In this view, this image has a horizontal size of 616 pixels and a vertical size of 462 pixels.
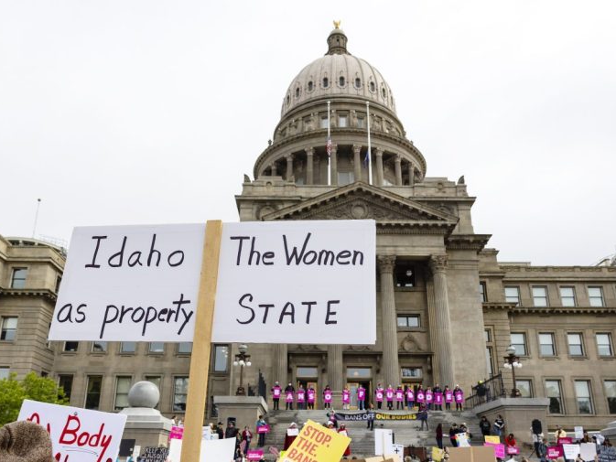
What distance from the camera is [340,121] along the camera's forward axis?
73.5m

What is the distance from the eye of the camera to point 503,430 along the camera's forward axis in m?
30.8

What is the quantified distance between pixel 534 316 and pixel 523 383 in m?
6.52

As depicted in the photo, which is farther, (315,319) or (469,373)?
(469,373)

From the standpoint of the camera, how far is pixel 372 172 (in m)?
68.2

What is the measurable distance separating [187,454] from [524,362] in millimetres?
55826

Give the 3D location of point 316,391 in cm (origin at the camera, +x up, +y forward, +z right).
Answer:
(-1156, 4434, 60)

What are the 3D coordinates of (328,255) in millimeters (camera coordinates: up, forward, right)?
(-213, 5315, 175)

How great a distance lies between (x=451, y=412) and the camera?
1473 inches

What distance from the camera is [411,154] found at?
71.0 meters

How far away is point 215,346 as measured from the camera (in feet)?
165

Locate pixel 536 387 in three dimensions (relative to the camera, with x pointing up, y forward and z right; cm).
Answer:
(-1383, 5415, 2023)

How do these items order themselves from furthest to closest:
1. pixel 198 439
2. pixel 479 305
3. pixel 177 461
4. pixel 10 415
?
1. pixel 479 305
2. pixel 10 415
3. pixel 177 461
4. pixel 198 439

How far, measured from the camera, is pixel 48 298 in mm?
50585

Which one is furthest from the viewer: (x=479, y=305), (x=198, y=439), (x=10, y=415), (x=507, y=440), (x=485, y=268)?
(x=485, y=268)

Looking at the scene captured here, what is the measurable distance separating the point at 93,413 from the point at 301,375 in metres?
40.7

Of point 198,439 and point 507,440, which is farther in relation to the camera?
point 507,440

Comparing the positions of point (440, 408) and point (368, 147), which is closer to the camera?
point (440, 408)

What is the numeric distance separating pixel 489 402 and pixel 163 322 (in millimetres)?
32356

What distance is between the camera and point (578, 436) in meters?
27.9

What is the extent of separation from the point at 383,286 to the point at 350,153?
2687cm

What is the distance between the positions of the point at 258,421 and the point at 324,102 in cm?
4904

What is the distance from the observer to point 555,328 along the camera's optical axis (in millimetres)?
57002
